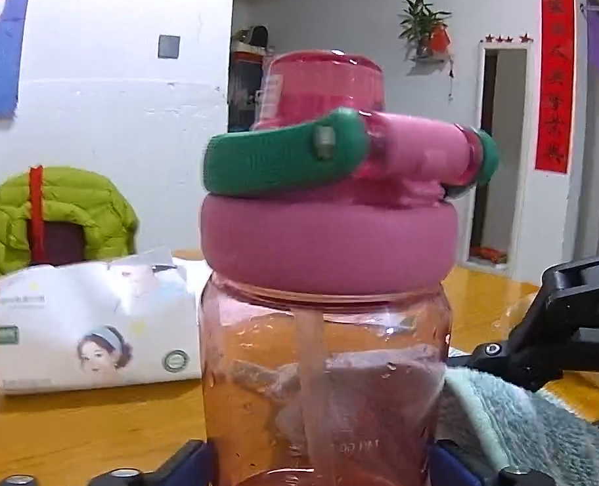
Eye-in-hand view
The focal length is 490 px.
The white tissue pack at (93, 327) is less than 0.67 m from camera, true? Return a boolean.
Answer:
True
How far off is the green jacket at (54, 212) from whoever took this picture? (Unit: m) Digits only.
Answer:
1.31
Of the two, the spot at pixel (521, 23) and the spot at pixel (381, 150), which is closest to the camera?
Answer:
spot at pixel (381, 150)
